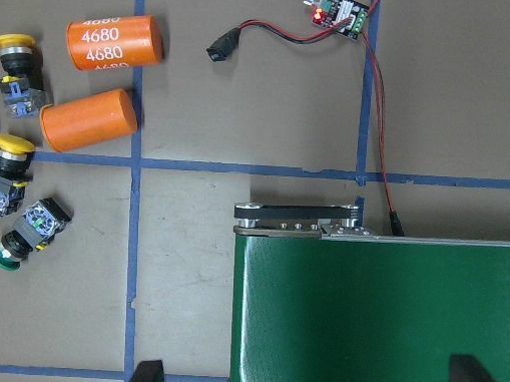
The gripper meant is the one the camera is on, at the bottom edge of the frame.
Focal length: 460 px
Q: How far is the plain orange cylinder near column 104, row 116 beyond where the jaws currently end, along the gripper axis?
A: approximately 30.3 centimeters
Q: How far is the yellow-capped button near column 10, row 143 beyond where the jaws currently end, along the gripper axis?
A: approximately 31.2 centimeters
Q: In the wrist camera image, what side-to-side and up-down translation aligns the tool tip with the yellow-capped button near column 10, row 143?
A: 27.0 centimeters to the left and 8.0 centimeters up
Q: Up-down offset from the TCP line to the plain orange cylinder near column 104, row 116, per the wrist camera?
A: 10.6 centimeters up
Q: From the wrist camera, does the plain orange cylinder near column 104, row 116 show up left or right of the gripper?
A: left
